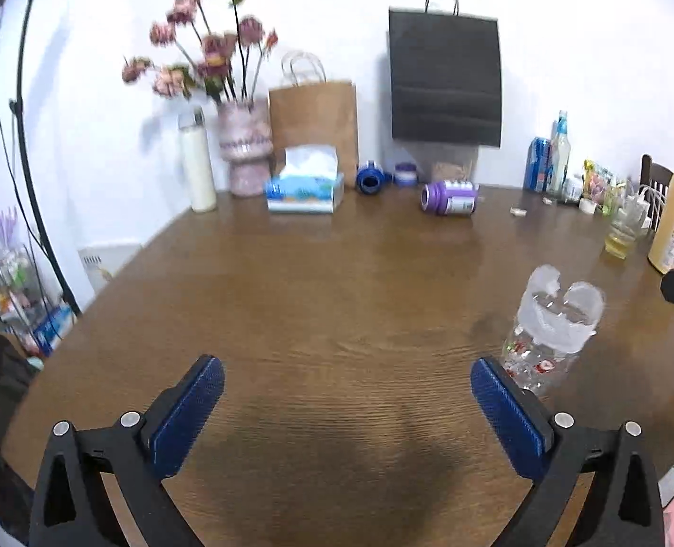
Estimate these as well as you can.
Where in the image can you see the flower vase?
(245, 153)
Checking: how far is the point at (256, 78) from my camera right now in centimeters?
61.6
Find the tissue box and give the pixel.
(307, 183)
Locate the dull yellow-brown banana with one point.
Can't see any dull yellow-brown banana.
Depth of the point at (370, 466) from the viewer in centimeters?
17.0
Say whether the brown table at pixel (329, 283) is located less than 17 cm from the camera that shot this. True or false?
False.
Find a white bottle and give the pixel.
(197, 165)
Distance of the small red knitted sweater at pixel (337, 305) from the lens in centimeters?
No small red knitted sweater in view.
